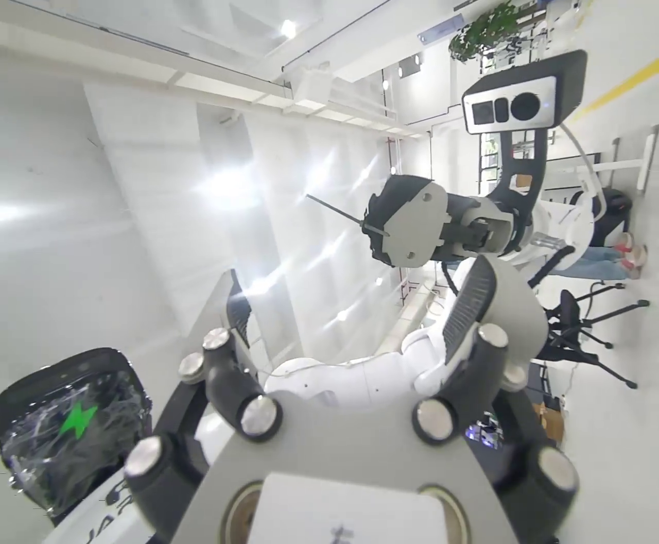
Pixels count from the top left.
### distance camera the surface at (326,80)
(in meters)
5.056 meters

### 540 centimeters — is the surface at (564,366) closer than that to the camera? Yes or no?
yes

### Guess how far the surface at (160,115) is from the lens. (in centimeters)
380.2 centimeters

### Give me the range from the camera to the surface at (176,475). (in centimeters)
5.7 centimeters

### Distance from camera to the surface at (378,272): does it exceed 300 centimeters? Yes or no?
yes

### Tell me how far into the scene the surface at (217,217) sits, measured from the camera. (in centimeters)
440.3 centimeters

